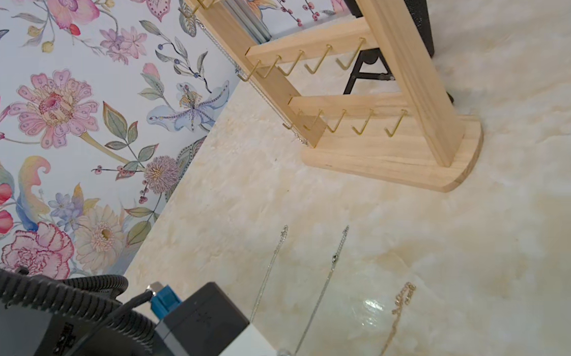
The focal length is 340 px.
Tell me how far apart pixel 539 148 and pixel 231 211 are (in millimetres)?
443

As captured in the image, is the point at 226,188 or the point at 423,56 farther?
the point at 226,188

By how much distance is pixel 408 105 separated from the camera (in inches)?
13.40

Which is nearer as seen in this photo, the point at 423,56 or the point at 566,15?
the point at 423,56

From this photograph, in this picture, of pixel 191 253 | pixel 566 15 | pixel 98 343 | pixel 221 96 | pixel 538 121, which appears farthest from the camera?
pixel 221 96

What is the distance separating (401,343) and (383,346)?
0.02 metres

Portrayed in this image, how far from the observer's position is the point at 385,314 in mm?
343

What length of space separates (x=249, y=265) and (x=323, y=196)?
14.7cm

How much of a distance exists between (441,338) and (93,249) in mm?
726

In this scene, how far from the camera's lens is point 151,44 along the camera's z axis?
79.2 cm

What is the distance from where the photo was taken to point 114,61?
2.439 ft

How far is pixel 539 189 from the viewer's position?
316 millimetres

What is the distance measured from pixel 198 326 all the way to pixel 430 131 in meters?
0.29

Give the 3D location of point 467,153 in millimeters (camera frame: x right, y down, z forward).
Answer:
(189, -24, 364)

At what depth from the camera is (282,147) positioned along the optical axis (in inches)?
23.99

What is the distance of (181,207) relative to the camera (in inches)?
29.06

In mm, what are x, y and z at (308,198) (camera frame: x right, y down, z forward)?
(32, 28, 499)

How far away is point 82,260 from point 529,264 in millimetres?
798

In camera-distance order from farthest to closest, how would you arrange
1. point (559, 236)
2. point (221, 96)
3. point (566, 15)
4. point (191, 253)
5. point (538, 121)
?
point (221, 96), point (191, 253), point (566, 15), point (538, 121), point (559, 236)

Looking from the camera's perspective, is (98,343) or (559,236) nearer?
(98,343)

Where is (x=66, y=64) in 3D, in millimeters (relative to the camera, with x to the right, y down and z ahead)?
(-449, -216, 686)

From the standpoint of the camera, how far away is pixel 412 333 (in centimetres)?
31.8

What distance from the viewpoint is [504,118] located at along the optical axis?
1.223 ft
